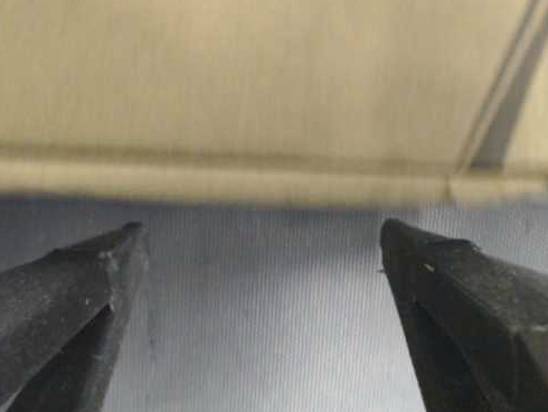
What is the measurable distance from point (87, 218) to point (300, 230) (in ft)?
0.17

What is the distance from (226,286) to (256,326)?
12mm

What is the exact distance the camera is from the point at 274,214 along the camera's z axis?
17.0 centimetres

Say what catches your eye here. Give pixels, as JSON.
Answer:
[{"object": "box", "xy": [215, 54]}]

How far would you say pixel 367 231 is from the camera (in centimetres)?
17.0

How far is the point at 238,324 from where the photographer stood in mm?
172

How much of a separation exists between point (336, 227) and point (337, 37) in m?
0.04

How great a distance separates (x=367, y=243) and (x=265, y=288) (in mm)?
27

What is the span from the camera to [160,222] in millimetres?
171

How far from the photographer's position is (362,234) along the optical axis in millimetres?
171

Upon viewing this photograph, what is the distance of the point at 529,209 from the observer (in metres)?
0.17

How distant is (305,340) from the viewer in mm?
173

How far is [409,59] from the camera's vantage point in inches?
5.98

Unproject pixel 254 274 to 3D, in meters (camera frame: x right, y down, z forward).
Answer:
(-0.005, 0.017, 0.171)

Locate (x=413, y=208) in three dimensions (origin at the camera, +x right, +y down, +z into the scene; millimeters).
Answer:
(34, 1, 176)
